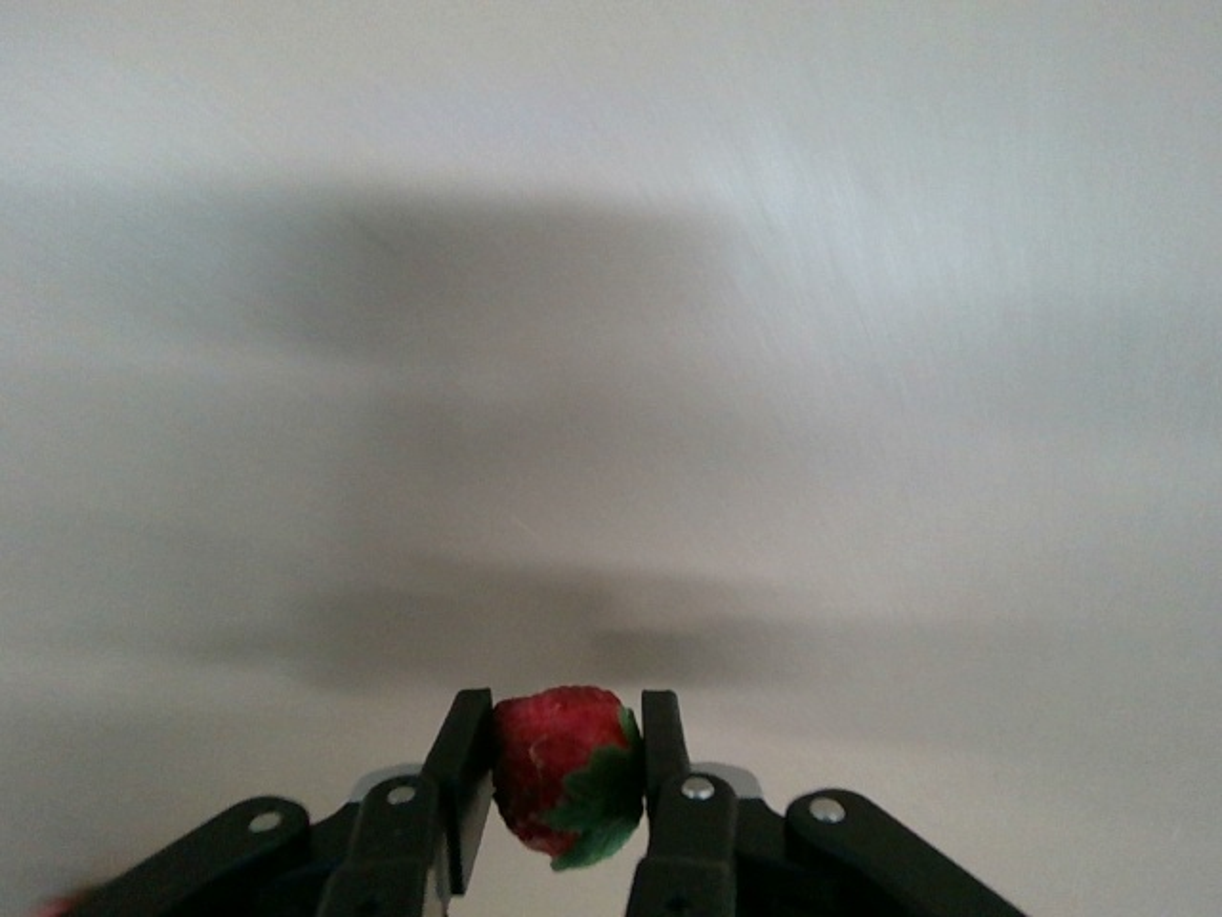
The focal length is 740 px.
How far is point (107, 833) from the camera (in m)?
0.21
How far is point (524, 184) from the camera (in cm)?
15.9
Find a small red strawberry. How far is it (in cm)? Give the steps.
Pixel: (550, 768)
Opposite edges: (568, 686), (568, 868)
Size in pixels = 868 - 686 = 182 px
Physical size ~ 3.3 cm
Depth = focal length * physical size / size in pixels = 740 * 3.3 / 182 = 13.4 cm
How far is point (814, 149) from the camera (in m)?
0.15
